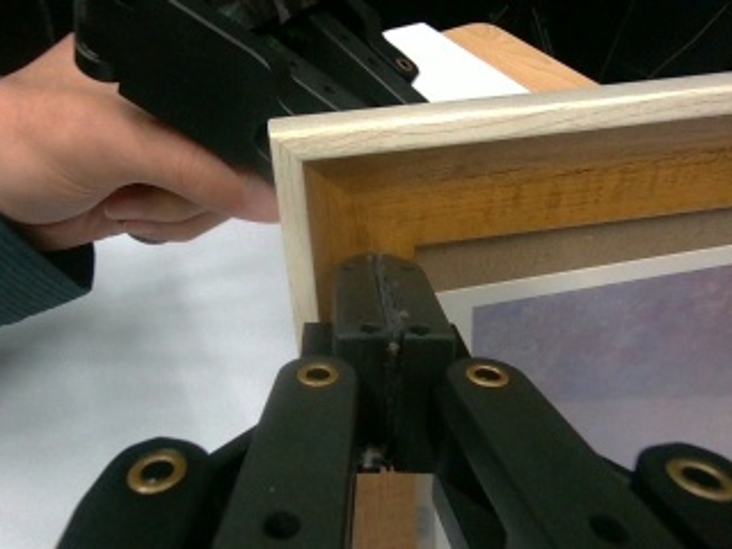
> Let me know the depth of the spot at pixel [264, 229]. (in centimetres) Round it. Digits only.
34
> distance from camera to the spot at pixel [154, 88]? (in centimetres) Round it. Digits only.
12
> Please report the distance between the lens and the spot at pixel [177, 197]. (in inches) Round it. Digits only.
7
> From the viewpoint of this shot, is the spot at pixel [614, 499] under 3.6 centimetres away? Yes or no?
no
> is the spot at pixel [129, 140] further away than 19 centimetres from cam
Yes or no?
no
